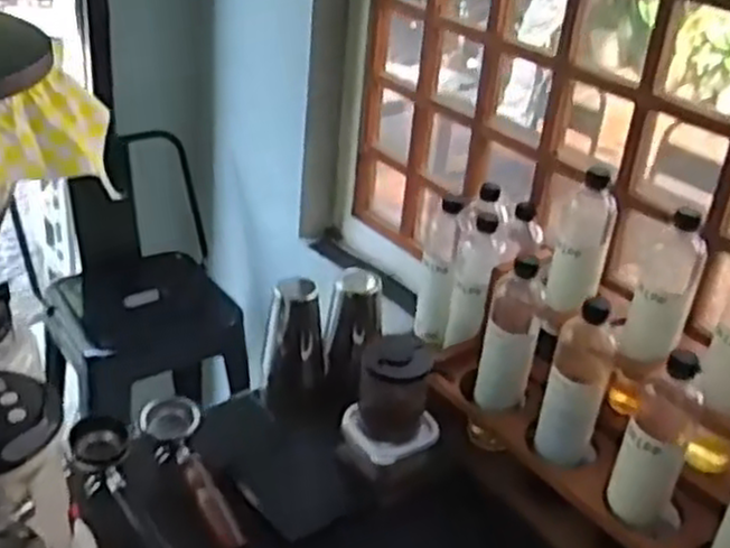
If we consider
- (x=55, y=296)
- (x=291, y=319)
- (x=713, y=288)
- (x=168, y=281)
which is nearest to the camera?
(x=713, y=288)

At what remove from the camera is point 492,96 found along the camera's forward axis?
4.145 ft

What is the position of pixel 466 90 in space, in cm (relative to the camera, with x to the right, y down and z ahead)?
(16.2, -29.3, 130.0)

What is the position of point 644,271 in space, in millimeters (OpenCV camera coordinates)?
(346, -3, 1020)

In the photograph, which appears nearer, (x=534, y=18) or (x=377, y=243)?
(x=534, y=18)

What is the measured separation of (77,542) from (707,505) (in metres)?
0.69

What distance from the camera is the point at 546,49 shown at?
3.768 ft

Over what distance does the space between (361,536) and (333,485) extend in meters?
0.11

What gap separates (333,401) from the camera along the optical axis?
1.19 m

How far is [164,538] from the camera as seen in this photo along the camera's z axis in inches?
37.62

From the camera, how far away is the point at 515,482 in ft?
3.48

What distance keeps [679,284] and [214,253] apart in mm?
1115

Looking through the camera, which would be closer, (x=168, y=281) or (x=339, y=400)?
(x=339, y=400)

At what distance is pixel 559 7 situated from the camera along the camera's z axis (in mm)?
1110

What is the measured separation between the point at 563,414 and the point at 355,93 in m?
0.78

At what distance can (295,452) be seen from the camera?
1120 mm

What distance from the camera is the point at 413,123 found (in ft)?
4.68

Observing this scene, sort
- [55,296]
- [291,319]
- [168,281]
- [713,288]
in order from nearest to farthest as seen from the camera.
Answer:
[713,288], [291,319], [55,296], [168,281]

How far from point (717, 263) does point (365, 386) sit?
443mm

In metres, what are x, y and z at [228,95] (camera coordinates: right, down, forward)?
(-0.285, -0.374, 1.723)

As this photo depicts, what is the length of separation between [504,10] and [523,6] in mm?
38

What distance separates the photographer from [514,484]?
1.06 meters

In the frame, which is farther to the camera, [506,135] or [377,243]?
[377,243]
